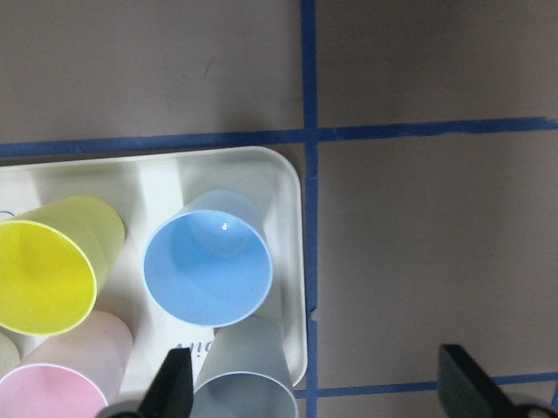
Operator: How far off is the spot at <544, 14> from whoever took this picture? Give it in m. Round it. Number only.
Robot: 0.28
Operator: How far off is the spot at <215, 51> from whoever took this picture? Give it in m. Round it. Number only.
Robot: 0.28
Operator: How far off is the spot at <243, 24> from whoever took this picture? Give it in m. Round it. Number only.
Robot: 0.27
